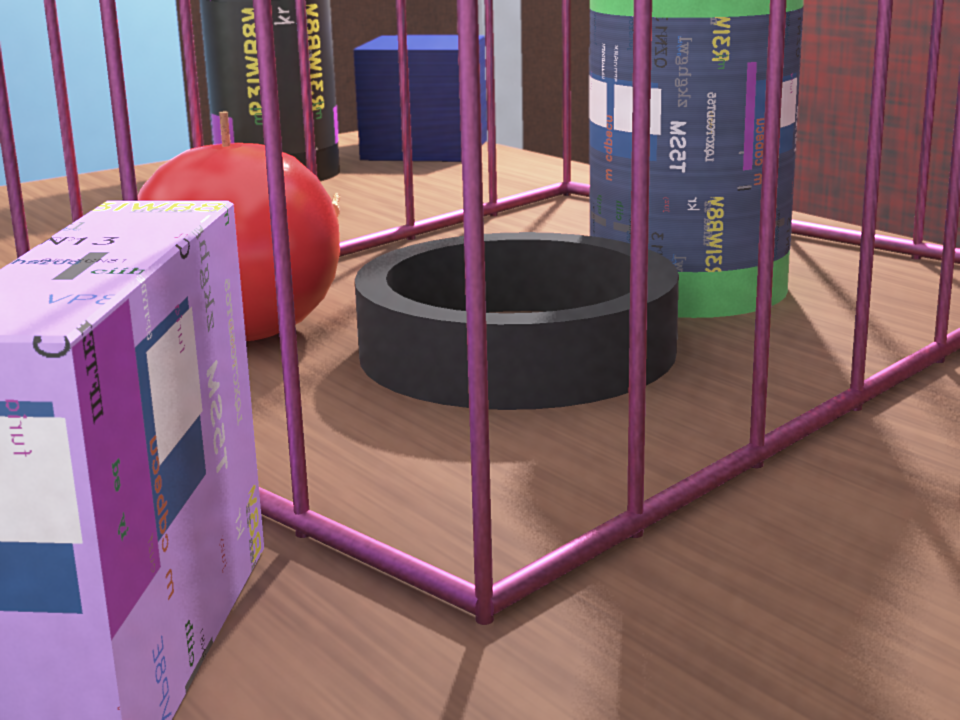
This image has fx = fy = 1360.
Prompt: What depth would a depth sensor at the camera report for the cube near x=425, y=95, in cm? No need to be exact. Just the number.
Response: 66

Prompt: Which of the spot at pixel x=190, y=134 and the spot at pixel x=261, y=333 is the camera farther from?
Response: spot at pixel x=190, y=134

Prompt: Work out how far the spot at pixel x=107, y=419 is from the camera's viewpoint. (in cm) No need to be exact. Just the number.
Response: 20

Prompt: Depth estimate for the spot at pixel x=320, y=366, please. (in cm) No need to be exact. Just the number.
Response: 40

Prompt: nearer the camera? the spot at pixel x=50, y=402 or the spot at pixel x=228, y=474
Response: spot at pixel x=50, y=402

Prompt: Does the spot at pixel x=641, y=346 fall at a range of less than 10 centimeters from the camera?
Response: No.

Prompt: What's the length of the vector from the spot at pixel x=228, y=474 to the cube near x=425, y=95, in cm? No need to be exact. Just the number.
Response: 42

